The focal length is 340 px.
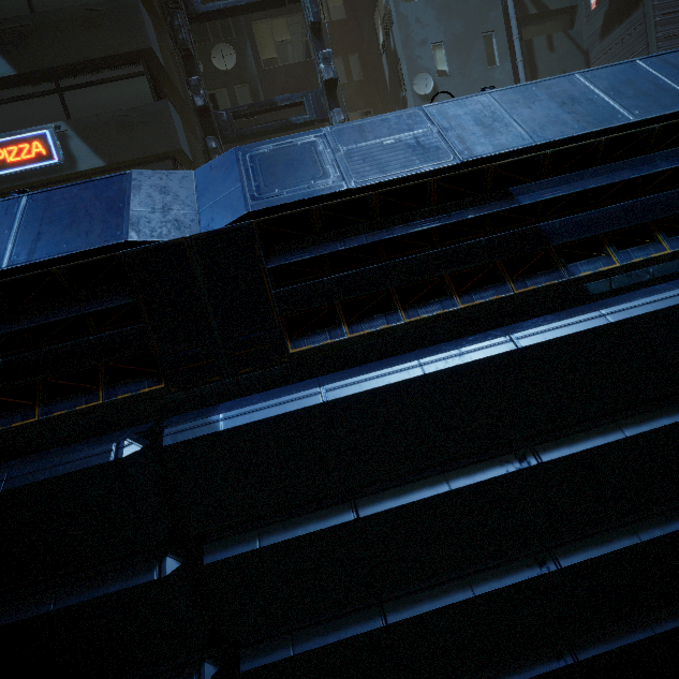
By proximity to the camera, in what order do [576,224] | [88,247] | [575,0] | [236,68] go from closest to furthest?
[88,247] → [576,224] → [236,68] → [575,0]

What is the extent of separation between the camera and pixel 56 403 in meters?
2.73

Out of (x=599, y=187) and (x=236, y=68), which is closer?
(x=599, y=187)

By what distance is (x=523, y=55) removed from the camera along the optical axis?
52.6 feet

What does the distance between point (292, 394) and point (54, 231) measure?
238cm

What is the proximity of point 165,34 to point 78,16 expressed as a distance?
12.2 ft

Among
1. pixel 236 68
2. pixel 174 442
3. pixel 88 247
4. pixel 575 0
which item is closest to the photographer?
pixel 174 442

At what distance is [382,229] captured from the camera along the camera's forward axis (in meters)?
2.83

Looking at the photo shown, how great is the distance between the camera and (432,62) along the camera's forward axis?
1426cm

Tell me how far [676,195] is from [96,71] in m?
15.0

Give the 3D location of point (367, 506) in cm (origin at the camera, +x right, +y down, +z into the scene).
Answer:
(22, 129, 263)

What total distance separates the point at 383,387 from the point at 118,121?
1303 cm

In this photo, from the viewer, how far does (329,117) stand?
39.7 feet

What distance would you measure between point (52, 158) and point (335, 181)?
12.4 meters

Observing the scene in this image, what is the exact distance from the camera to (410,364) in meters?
2.57

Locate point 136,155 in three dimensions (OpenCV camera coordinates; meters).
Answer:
(-6.39, -5.81, 10.86)

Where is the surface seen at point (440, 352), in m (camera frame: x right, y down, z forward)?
(0.78, 0.10, 2.65)

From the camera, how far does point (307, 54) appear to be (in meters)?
15.3

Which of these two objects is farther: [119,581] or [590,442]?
[590,442]

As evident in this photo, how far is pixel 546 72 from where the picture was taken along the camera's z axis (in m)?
16.2

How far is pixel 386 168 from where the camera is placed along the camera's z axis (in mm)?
2899

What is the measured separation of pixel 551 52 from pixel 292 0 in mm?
12464
